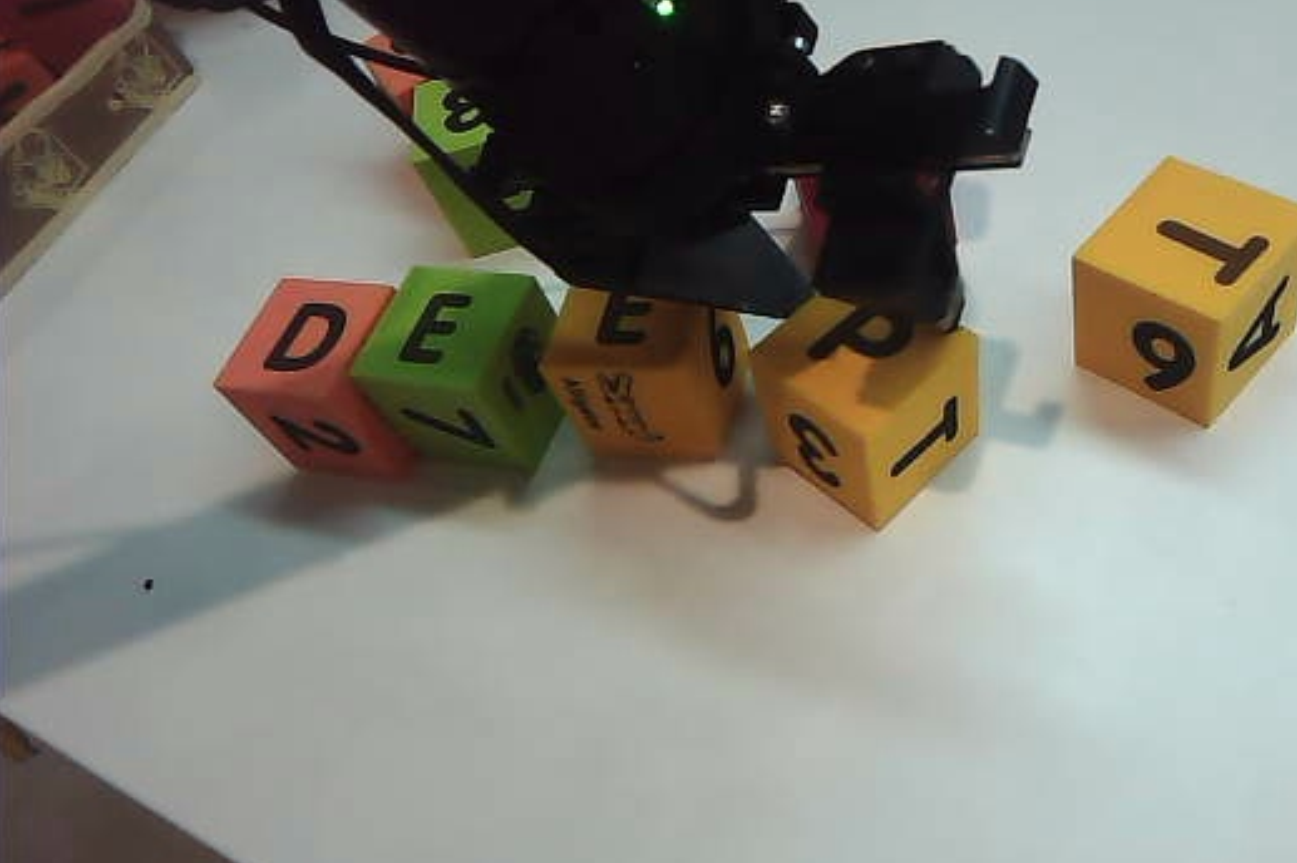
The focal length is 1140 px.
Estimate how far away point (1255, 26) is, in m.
0.456
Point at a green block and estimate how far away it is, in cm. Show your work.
Pixel: (447, 362)
Endpoints: (447, 456), (473, 272)
Size in pixels = sqrt((473 - 447)**2 + (456 - 272)**2) = 186 px
True size ~ 6.6 cm
Depth = focal length * true size / size in pixels = 1140 * 6.6 / 186 = 40.5 cm
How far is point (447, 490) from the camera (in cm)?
41.6
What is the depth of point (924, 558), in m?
0.358
